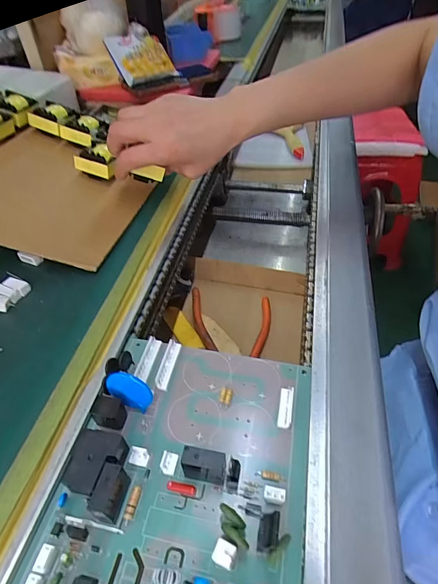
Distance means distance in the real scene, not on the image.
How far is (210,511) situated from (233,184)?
0.502m

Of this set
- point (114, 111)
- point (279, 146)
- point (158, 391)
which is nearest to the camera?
point (158, 391)

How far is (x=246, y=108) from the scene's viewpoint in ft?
1.180

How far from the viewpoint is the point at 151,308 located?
0.323m

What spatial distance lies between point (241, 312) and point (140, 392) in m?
0.260

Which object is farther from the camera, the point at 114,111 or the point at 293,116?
the point at 114,111

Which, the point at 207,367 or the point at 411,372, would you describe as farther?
the point at 411,372

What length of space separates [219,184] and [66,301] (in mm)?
346

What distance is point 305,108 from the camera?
0.372 m

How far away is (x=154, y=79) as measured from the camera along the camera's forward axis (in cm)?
65.4

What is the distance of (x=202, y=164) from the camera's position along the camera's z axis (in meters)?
0.378

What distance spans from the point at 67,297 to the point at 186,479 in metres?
0.185

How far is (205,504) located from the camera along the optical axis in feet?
0.686

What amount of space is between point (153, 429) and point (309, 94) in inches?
13.65

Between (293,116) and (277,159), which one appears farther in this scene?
(277,159)

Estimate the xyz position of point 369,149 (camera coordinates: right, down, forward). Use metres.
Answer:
(0.482, -0.459, 1.162)

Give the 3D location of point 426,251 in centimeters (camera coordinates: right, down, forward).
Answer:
(78.7, -15.3, 136.9)

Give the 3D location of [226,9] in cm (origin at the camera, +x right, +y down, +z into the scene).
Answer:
(2.1, -78.7, 100.6)

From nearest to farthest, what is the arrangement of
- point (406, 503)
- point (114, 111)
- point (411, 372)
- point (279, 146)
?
point (406, 503), point (411, 372), point (114, 111), point (279, 146)

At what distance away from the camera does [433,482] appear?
28.1 cm

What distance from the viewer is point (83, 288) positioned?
0.322 metres

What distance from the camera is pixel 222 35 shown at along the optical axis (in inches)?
47.09

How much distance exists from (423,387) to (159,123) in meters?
0.355
